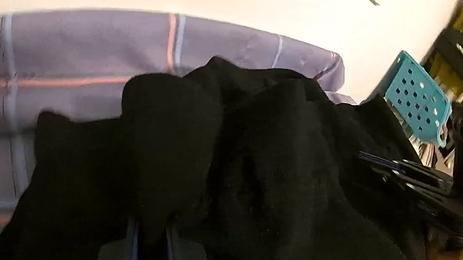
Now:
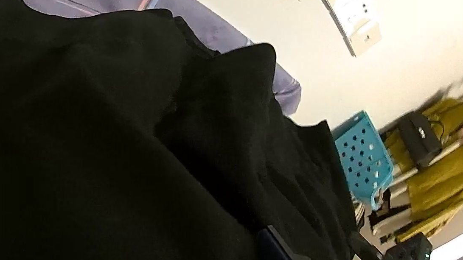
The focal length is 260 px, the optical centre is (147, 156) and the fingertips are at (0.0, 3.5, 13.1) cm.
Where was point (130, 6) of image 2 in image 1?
[159, 57]
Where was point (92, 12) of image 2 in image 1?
[125, 78]
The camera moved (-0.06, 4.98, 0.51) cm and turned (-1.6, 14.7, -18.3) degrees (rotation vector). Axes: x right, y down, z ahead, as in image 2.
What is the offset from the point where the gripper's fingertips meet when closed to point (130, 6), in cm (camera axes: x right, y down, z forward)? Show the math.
Match in image 1: (159, 57)
Lens distortion: too large to triangulate
Estimated depth ≈ 25.8 cm
Right of the camera ≈ -2.0 cm
Down from the camera ≈ -16.9 cm
From the fingertips = (right, down, depth) − fingertips = (-2.0, -16.9, 25.8) − (0.0, 3.5, 13.1) = (-2.0, -20.4, 12.7) cm
Would the fingertips close on that exact spot? no
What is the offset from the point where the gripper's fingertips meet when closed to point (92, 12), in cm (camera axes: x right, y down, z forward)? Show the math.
Match in image 1: (125, 78)
Lens distortion: too large to triangulate
Estimated depth ≈ 21.1 cm
Right of the camera ≈ -5.2 cm
Down from the camera ≈ -13.4 cm
From the fingertips = (right, down, depth) − fingertips = (-5.2, -13.4, 21.1) − (0.0, 3.5, 13.1) = (-5.2, -16.9, 8.0) cm
Would the fingertips close on that exact spot? no
